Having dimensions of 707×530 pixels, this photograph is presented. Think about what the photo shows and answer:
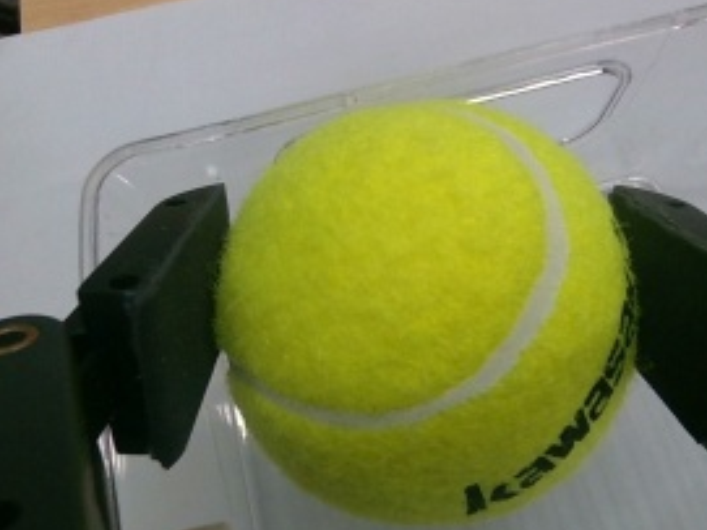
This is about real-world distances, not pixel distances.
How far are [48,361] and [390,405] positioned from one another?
0.143 ft

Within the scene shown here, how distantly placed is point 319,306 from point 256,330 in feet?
0.040

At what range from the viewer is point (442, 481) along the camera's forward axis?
79 mm

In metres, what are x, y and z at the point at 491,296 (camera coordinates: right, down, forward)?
(0.019, 0.004, 0.076)

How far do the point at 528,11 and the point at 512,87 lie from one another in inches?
1.52

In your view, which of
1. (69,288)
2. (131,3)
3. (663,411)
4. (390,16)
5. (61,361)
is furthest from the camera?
(131,3)

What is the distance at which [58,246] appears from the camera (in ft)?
0.637

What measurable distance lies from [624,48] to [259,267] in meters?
0.184

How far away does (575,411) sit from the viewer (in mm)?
80

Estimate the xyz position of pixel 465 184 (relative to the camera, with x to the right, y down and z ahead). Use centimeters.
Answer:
(1.6, -1.2, 8.2)

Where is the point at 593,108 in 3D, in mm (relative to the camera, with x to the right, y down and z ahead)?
(86, -56, 198)

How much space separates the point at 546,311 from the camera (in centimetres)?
7.6

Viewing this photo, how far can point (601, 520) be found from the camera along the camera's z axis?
0.146m

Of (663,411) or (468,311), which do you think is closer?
(468,311)

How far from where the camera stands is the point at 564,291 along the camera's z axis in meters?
0.078

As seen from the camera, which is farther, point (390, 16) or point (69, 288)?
point (390, 16)

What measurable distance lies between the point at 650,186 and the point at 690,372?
0.392 feet

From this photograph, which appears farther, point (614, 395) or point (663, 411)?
point (663, 411)

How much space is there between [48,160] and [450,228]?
182 mm

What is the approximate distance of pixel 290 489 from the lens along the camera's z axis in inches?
6.08

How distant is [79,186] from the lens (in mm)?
203

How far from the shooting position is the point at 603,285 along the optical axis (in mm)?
81

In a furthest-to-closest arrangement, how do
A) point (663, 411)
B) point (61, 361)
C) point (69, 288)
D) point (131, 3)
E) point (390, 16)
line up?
point (131, 3) → point (390, 16) → point (69, 288) → point (663, 411) → point (61, 361)
